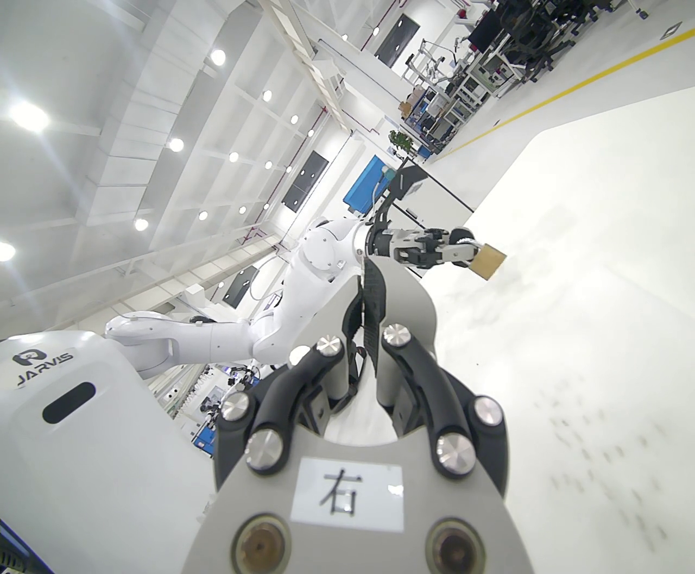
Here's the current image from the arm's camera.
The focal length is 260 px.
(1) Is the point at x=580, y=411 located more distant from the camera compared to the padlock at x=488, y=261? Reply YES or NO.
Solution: NO
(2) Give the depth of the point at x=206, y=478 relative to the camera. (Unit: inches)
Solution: 14.6 in
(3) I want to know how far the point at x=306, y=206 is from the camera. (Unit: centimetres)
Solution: 619.7 cm
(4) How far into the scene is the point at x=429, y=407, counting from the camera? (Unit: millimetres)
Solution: 66 mm
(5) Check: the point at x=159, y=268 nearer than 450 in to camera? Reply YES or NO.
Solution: YES
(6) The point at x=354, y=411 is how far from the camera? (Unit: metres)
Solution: 0.607 m
